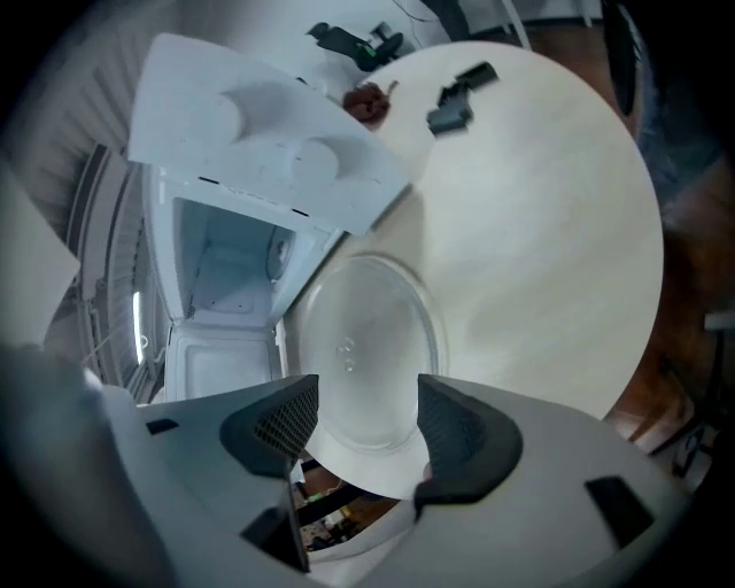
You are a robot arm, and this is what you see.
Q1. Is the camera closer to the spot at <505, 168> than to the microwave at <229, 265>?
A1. yep

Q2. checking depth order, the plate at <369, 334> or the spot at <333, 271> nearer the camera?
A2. the plate at <369, 334>

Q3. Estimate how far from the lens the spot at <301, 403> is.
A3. 8 cm

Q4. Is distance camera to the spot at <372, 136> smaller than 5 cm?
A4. nope

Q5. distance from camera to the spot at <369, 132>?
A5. 11 cm

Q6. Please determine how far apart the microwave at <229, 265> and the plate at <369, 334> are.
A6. 46 cm

